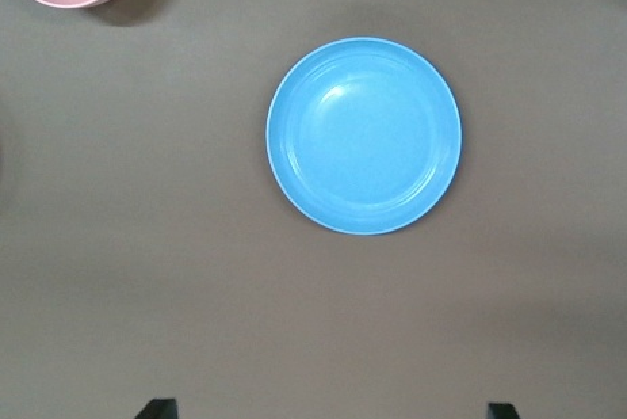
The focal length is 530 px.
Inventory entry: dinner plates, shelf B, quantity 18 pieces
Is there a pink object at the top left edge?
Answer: Yes, part of a pink object shows at the top left edge.
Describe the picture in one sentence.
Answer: A round blue plate lies on a plain grey-brown surface, with part of a pink object at the top left edge and two dark gripper tips at the bottom.
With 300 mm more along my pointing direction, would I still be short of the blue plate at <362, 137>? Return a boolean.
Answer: True
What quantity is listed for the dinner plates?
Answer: 18 pieces
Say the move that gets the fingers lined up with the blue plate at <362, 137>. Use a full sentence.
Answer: For a straight-on approach to the blue plate at <362, 137>, shift the end effector 5 mm right and 105 mm up.
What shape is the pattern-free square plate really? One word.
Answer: Round
